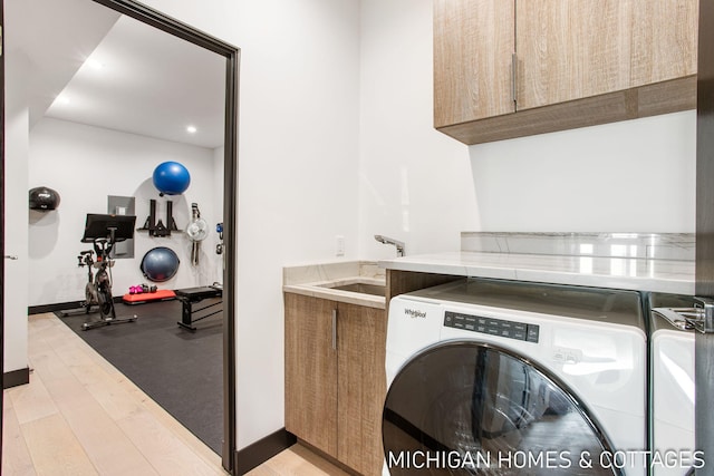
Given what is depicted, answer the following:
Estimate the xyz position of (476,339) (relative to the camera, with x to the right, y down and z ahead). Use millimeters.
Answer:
(324, 275, 904)

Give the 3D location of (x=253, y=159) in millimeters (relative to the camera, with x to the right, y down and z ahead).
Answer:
(-517, -391, 1675)

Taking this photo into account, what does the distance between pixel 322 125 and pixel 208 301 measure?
14.4 ft

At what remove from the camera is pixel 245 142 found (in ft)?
5.39

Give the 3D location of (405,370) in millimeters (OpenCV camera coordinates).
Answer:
(149, 409, 1029)

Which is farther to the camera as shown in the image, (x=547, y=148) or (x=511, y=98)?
(x=547, y=148)

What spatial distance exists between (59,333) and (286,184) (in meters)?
3.74

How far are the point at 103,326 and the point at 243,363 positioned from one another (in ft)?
11.5

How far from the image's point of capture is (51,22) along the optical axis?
7.12ft

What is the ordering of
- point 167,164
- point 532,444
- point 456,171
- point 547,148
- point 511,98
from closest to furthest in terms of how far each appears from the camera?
point 532,444 < point 511,98 < point 547,148 < point 456,171 < point 167,164

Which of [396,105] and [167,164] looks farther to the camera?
[167,164]

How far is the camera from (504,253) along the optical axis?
1.64 m

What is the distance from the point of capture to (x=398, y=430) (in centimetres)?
105

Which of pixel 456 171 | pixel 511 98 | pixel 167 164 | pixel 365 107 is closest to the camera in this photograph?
pixel 511 98

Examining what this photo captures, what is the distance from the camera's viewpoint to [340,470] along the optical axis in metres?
1.61

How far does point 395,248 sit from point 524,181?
833 mm

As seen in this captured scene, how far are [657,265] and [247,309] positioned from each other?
5.33 ft

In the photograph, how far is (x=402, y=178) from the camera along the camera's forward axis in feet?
6.89

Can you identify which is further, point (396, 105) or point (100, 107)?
point (100, 107)

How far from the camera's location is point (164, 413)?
6.95ft

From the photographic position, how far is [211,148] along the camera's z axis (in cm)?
666

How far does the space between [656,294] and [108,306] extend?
5.20 metres

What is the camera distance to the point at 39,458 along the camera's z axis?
169 centimetres
